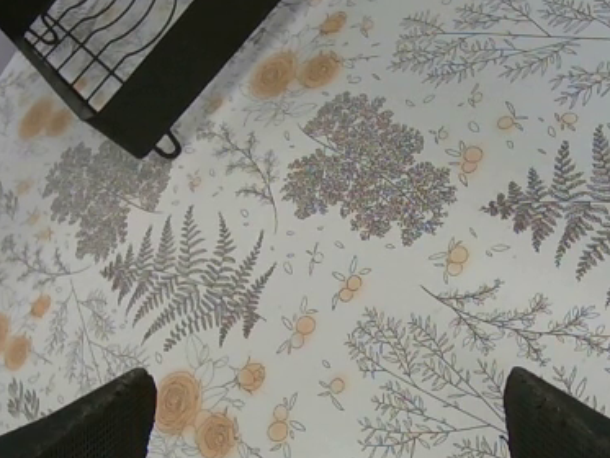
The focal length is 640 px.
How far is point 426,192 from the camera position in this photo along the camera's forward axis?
0.358 m

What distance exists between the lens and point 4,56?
0.745 m

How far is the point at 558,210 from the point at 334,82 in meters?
0.183

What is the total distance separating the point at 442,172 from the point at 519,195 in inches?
1.87

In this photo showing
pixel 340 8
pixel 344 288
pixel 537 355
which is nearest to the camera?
pixel 537 355

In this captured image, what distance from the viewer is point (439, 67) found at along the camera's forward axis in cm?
39.4

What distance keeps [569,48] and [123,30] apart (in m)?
0.382

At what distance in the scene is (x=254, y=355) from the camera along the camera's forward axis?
1.217 feet

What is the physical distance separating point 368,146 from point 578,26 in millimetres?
132

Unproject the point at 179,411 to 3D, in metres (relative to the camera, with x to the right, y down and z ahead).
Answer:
(-0.076, 0.110, 0.382)

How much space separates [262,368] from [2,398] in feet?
0.773

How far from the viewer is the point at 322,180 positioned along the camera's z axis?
1.321ft

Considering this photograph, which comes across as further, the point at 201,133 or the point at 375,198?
the point at 201,133

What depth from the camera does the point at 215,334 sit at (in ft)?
1.292

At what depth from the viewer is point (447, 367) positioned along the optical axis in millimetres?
306

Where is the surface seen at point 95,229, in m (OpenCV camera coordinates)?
(-0.161, 0.002, 0.504)

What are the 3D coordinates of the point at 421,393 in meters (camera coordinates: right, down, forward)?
(0.057, 0.081, 0.307)

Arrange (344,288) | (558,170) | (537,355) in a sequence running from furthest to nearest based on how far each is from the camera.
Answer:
(344,288) → (558,170) → (537,355)

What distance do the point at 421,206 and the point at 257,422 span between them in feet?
0.492

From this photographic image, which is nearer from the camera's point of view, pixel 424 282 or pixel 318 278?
pixel 424 282

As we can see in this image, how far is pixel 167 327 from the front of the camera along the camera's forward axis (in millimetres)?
418

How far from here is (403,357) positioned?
32.1 centimetres

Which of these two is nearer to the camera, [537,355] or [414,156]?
[537,355]
